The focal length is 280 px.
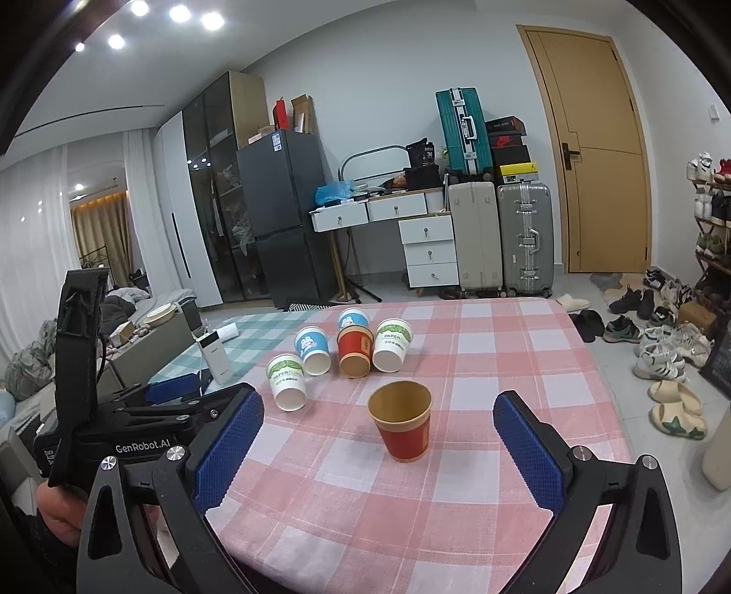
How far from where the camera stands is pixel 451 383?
0.44 metres

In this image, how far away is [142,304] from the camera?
1702 millimetres

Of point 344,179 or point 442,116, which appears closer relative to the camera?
point 442,116

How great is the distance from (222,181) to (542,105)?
2984mm

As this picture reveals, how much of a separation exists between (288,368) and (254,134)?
260.0 cm

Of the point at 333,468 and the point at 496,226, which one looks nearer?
the point at 333,468

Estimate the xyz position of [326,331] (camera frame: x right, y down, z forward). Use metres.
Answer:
(-0.129, 0.044, 0.723)

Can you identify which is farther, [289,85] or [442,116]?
[289,85]

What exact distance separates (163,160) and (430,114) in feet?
9.65

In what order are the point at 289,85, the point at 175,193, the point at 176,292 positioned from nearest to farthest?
1. the point at 176,292
2. the point at 289,85
3. the point at 175,193

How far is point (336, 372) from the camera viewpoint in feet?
1.75

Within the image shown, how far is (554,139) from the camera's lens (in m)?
1.65

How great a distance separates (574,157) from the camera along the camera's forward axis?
165.1 centimetres

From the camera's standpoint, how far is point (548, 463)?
6.6 centimetres

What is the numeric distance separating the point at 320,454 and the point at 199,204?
295.5 cm

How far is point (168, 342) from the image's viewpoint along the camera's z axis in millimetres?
1012

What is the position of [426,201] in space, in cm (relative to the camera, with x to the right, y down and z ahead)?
(33.7, -75.3, 174.6)

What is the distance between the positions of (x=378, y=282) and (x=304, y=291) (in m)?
0.71

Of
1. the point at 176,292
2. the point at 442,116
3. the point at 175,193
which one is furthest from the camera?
the point at 175,193

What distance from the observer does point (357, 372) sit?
0.50m

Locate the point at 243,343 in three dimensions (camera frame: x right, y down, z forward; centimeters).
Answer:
(-50.5, 11.1, 97.5)

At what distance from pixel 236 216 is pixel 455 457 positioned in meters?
2.67

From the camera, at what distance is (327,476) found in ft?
1.02
